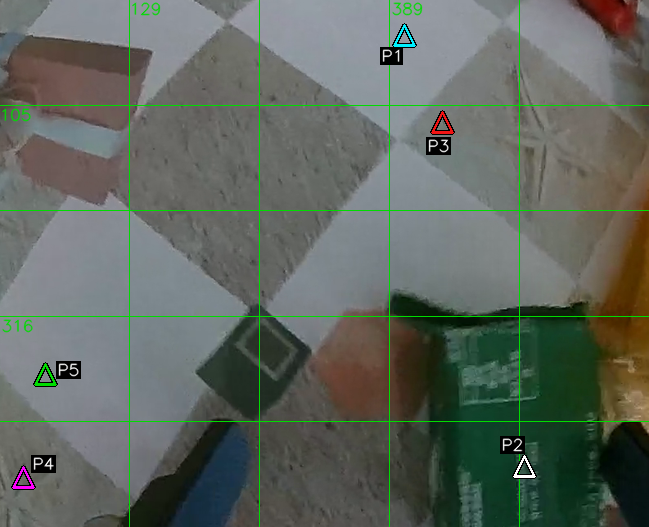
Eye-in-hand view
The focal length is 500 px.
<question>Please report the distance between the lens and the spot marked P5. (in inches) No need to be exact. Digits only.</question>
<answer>5</answer>
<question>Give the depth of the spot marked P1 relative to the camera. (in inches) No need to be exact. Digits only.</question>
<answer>6</answer>
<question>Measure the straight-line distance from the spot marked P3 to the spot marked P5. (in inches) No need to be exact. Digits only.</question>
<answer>5</answer>
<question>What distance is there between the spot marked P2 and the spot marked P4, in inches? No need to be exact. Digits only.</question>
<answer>5</answer>
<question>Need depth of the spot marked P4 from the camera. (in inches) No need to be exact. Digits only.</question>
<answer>5</answer>
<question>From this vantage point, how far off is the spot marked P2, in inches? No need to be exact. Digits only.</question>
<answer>4</answer>
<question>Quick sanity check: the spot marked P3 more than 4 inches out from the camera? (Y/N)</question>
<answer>Y.</answer>
